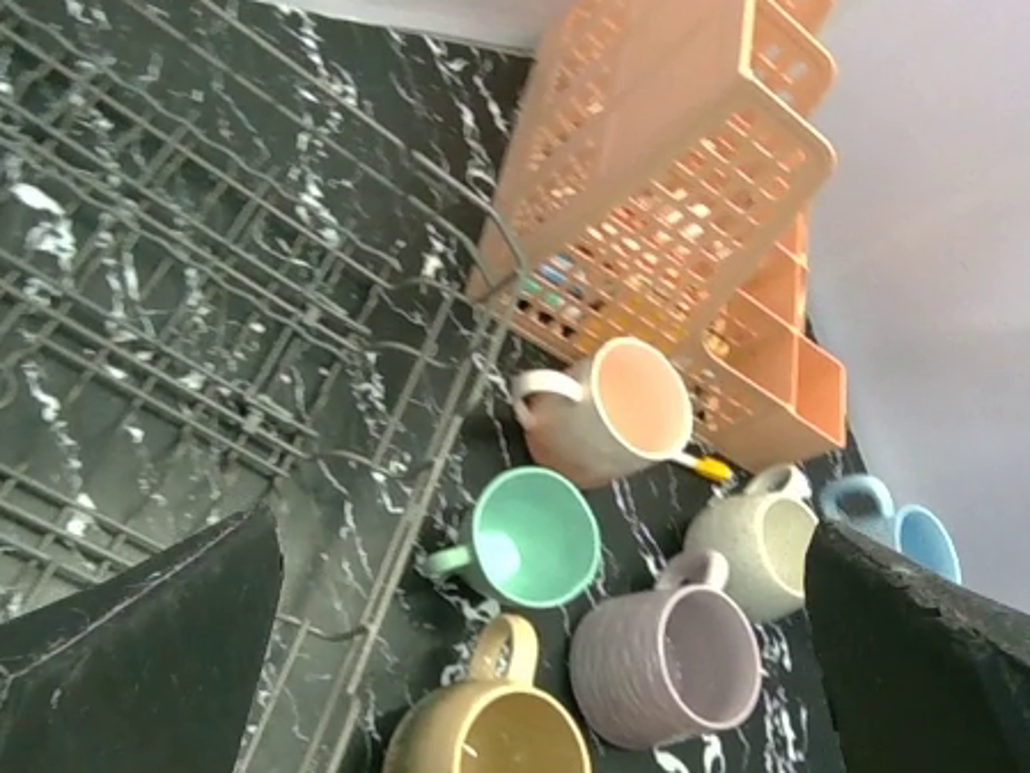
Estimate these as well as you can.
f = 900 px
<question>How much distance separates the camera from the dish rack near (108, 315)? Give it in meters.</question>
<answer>Approx. 0.494 m.</answer>
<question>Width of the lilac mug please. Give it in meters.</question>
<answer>Approx. 0.126 m.</answer>
